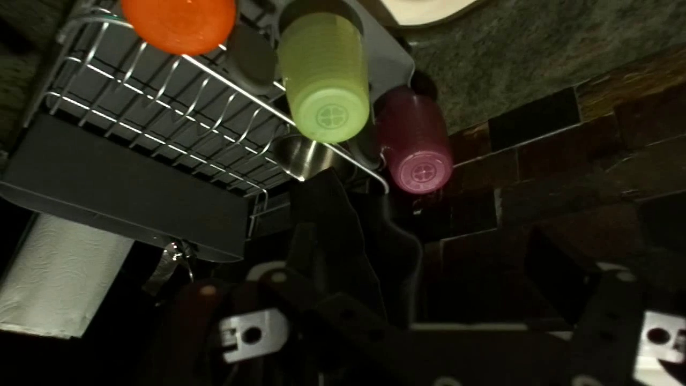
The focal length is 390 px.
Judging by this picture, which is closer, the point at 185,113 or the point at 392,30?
the point at 392,30

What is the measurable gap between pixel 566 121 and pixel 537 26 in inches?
4.28

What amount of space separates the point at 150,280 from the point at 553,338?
90.1cm

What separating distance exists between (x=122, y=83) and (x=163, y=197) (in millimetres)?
174

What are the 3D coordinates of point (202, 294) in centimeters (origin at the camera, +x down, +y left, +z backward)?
(2.6, 3.8, -10.4)

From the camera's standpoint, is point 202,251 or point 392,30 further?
point 202,251

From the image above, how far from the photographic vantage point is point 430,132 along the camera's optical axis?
0.36 m

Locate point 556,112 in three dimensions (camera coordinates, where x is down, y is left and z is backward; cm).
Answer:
(-8.9, -22.8, -42.8)

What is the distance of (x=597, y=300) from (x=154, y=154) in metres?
0.56

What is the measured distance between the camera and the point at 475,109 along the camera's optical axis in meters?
0.48

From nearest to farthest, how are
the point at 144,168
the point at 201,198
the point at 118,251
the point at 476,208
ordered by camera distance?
1. the point at 476,208
2. the point at 144,168
3. the point at 201,198
4. the point at 118,251

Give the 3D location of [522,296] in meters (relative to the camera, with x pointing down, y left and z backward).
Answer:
(0.100, -0.172, -0.384)

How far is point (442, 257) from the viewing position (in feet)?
1.53

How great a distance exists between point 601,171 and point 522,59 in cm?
13.5

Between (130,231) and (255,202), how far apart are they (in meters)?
0.19

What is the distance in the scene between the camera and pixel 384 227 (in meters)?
0.44

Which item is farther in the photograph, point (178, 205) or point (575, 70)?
point (178, 205)

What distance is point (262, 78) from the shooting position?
0.28 m

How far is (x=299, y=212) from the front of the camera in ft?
1.63

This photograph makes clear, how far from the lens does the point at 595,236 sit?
0.36 meters

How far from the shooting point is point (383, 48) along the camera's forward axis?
0.38 meters

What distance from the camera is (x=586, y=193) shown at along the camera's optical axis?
0.38 meters

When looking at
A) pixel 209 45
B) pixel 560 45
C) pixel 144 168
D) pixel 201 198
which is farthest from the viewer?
pixel 201 198
